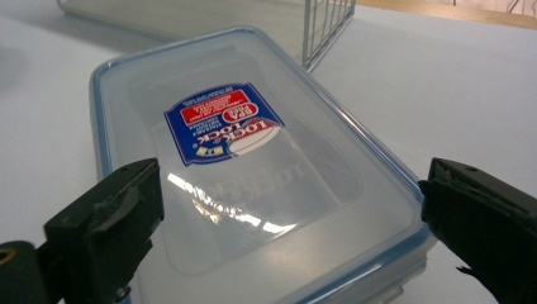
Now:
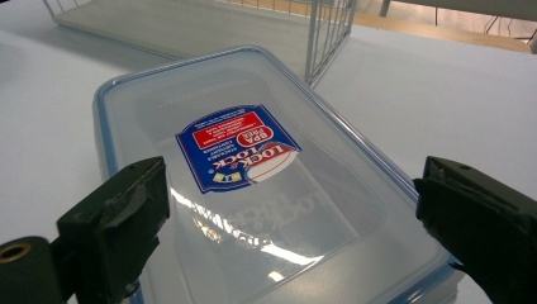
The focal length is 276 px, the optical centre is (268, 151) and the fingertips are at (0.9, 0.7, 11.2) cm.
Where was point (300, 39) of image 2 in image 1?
[301, 21]
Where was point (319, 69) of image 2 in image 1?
[319, 50]
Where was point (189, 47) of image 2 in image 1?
[188, 31]
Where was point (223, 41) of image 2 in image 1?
[223, 24]
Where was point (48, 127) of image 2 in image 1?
[53, 111]
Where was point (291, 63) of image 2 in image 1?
[289, 45]
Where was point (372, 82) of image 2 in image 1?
[374, 64]
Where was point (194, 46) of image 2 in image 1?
[193, 29]
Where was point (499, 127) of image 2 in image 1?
[501, 108]
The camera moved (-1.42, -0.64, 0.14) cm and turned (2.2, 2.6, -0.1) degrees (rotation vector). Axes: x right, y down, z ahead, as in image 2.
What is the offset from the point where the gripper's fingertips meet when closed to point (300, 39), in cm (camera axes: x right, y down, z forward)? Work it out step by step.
In image 1: (301, 21)
Lens distortion: small
With the camera's turn undone = (301, 21) rotated by (-2.2, -2.6, 0.1) degrees = (288, 34)
Parallax in x = 288 - 300 = -12 px
Pixels from centre = 288 - 268 = 20 px
Depth = (focal length * move right - pixels from centre * move ahead) / parallax = (276 * (-1.42) - 20 * 0.14) / (-12) = (-391.92 - 2.8) / (-12) = -394.72 / (-12) = 32.9 cm
Right of the camera = (x - centre x) * depth / focal length = (300 - 268) * 32.9 / 276 = 3.8 cm
Down from the camera = (y - centre y) * depth / focal length = (39 - 151) * 32.9 / 276 = -13.4 cm
From the fingertips = (right, down, depth) - fingertips = (3.8, -13.4, 32.9) - (0.9, 0.7, 11.2) = (2.9, -14.1, 21.7) cm
Would closing now pinch that exact spot? no
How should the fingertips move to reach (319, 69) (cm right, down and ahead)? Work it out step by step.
In image 1: (319, 50)
Lens distortion: small
With the camera's turn undone = (319, 50) rotated by (-2.2, -2.6, 0.1) degrees = (306, 63)
Parallax in x = 306 - 319 = -13 px
Pixels from centre = 306 - 268 = 38 px
Depth = (focal length * move right - pixels from centre * move ahead) / parallax = (276 * (-1.42) - 38 * 0.14) / (-13) = (-391.92 - 5.32) / (-13) = -397.24 / (-13) = 30.6 cm
Right of the camera: about 5.7 cm
Down from the camera: about -9.2 cm
From the fingertips = (right, down, depth) - fingertips = (5.7, -9.2, 30.6) - (0.9, 0.7, 11.2) = (4.8, -9.9, 19.4) cm
Would closing now pinch that exact spot? no
